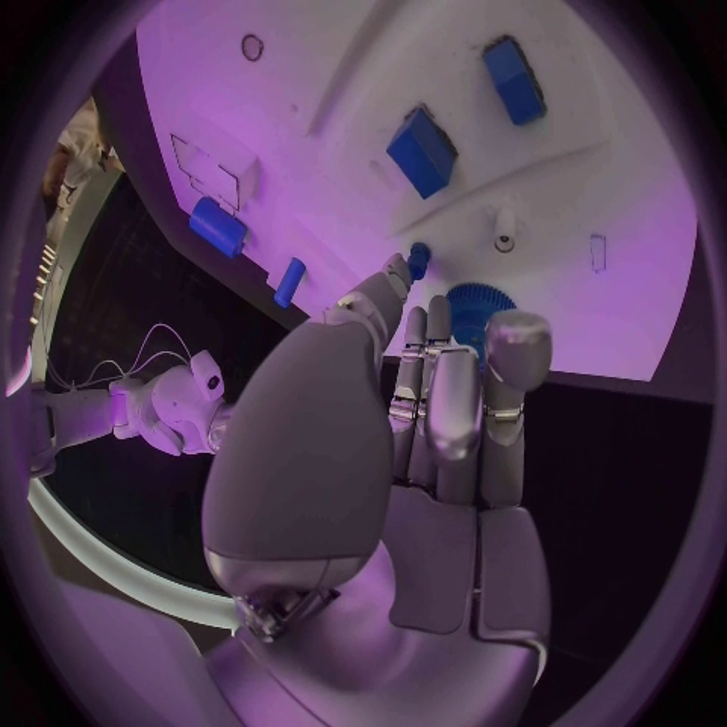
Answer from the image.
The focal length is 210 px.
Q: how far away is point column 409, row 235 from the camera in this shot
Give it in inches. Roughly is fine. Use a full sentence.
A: The distance from the camera to point column 409, row 235 is 5 inches.
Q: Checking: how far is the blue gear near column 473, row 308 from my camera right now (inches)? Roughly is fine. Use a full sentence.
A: The blue gear near column 473, row 308 lies at roughly 5 inches from the camera.
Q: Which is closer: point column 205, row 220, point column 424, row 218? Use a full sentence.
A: Between point column 205, row 220 and point column 424, row 218, the one closer to the camera is point column 424, row 218.
